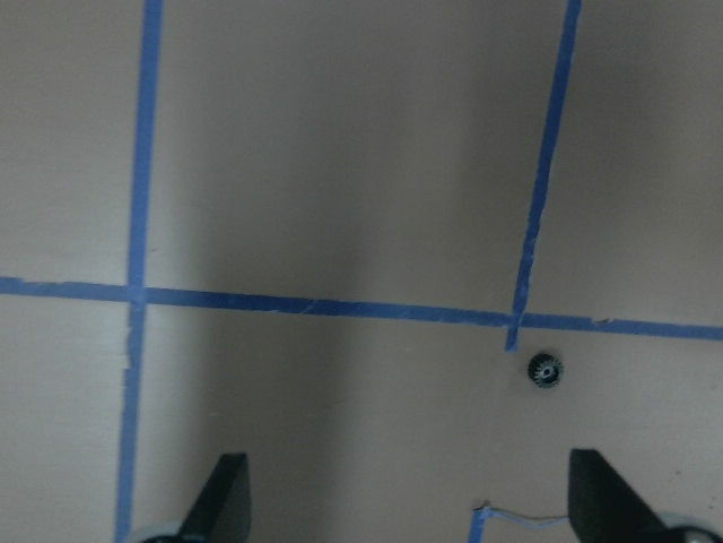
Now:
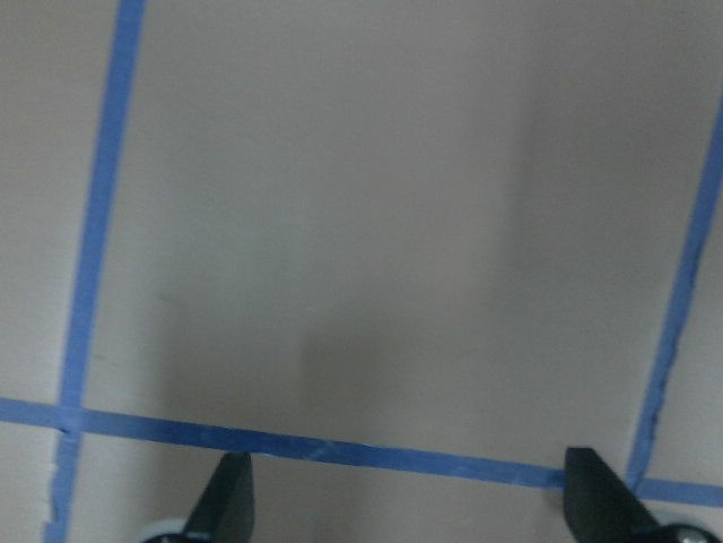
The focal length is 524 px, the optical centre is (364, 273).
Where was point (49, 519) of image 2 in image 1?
[127, 366]
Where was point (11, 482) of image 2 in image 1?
[97, 342]
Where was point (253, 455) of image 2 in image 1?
[265, 312]
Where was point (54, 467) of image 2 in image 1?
[128, 329]
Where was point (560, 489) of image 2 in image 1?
[470, 322]
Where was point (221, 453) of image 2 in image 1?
[244, 313]
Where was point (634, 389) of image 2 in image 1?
[515, 254]
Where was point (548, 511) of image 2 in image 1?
[463, 338]
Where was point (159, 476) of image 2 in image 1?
[203, 331]
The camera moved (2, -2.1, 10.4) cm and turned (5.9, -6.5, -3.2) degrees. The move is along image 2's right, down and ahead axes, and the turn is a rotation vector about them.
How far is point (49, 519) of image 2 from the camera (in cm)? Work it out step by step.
Match in image 1: (127, 366)
Lens distortion: small
With the camera's turn undone = (127, 366) rotated by (-5.9, 6.5, 3.2) degrees = (185, 406)
Parallax in x = 185 − 49 = 136 px
Pixels from centre = 185 − 364 = -179 px
Depth = (focal length × move right − pixels from centre × move ahead) ÷ parallax = (524 × 2 − (-179) × 10.4) ÷ 136 = (1048 − (-1861.6)) ÷ 136 = 2909.6 ÷ 136 = 21.4 cm
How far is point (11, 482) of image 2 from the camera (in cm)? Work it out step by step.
Match in image 1: (97, 342)
Lens distortion: small
With the camera's turn undone = (97, 342) rotated by (-5.9, 6.5, 3.2) degrees = (160, 380)
Parallax in x = 160 − 11 = 149 px
Pixels from centre = 160 − 364 = -204 px
Depth = (focal length × move right − pixels from centre × move ahead) ÷ parallax = (524 × 2 − (-204) × 10.4) ÷ 149 = (1048 − (-2121.6)) ÷ 149 = 3169.6 ÷ 149 = 21.3 cm
